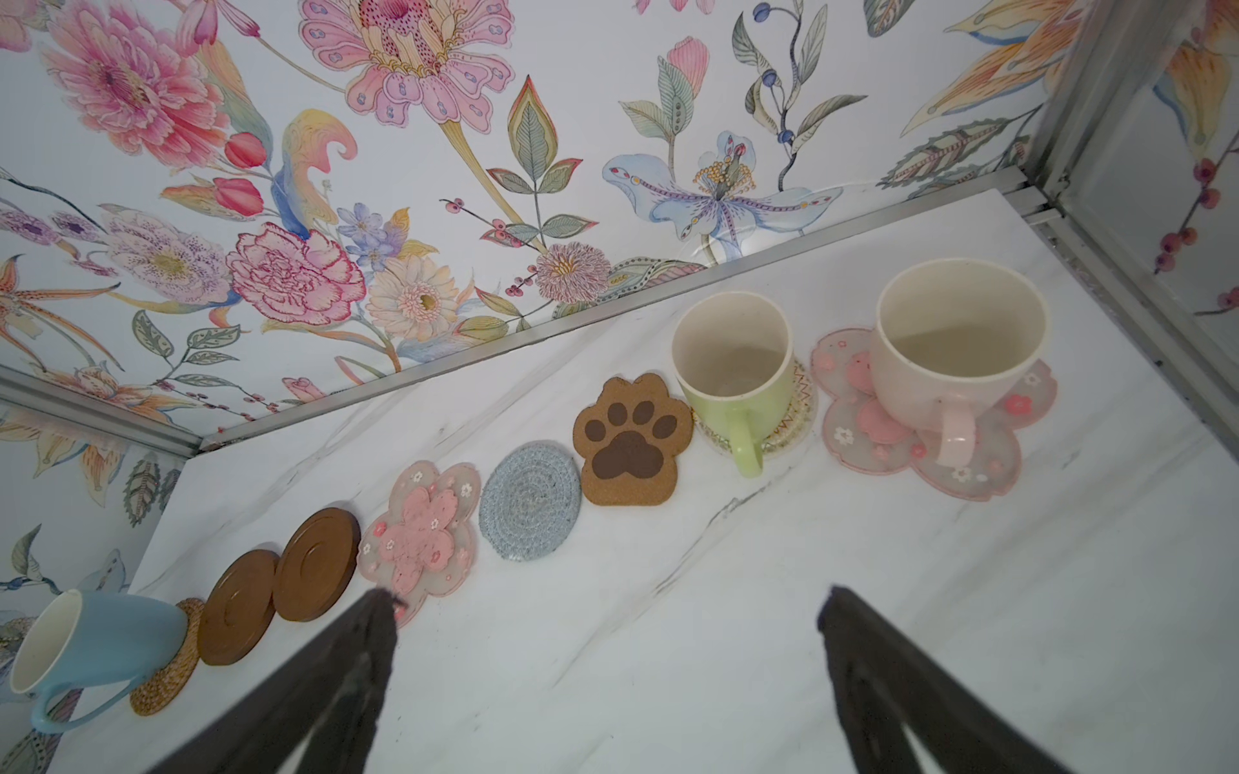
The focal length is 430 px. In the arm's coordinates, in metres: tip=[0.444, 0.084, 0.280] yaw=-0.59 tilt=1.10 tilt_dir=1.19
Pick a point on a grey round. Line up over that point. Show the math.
Grey round: pixel (531, 493)
Spot straight below the gripper: (743, 655)
Gap right in the image ≈ -0.175 m
Gap up in the image ≈ 0.127 m
Image right, in the arm's axes = (cos(yaw), sin(yaw)) = (cos(-0.59), sin(-0.59)) = (0.831, -0.556)
Image up, in the arm's axes = (-sin(yaw), cos(yaw)) = (0.556, 0.831)
Move = gap right · image right + gap up · image up = -0.175 · (0.831, -0.556) + 0.127 · (0.556, 0.831) = (-0.075, 0.203) m
Goal = tip + move = (0.444, 0.084) + (-0.075, 0.203) = (0.369, 0.287) m
Distance to move = √((-0.075)² + 0.203²) = 0.216 m
Lined up already (within 0.02 m)? 0.216 ≥ 0.02, so no
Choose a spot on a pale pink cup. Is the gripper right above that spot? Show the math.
Pale pink cup: pixel (961, 331)
Spot straight below the gripper: (743, 655)
Gap right in the image ≈ 0.182 m
Gap up in the image ≈ 0.170 m
Image right, in the arm's axes = (cos(yaw), sin(yaw)) = (cos(-0.59), sin(-0.59)) = (0.831, -0.556)
Image up, in the arm's axes = (-sin(yaw), cos(yaw)) = (0.556, 0.831)
Move = gap right · image right + gap up · image up = 0.182 · (0.831, -0.556) + 0.170 · (0.556, 0.831) = (0.246, 0.040) m
Goal = tip + move = (0.444, 0.084) + (0.246, 0.040) = (0.690, 0.124) m
Distance to move = √(0.246² + 0.040²) = 0.249 m
Lined up (within 0.02 m)? 0.249 ≥ 0.02, so no
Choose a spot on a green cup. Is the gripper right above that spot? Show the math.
Green cup: pixel (733, 334)
Spot straight below the gripper: (743, 655)
Gap right in the image ≈ 0.037 m, ignoring height (the point only appears left of the landing spot because of the viewpoint)
Gap up in the image ≈ 0.198 m
Image right, in the arm's axes = (cos(yaw), sin(yaw)) = (cos(-0.59), sin(-0.59)) = (0.831, -0.556)
Image up, in the arm's axes = (-sin(yaw), cos(yaw)) = (0.556, 0.831)
Move = gap right · image right + gap up · image up = 0.037 · (0.831, -0.556) + 0.198 · (0.556, 0.831) = (0.141, 0.144) m
Goal = tip + move = (0.444, 0.084) + (0.141, 0.144) = (0.585, 0.228) m
Distance to move = √(0.141² + 0.144²) = 0.202 m
Lined up (within 0.02 m)? 0.202 ≥ 0.02, so no
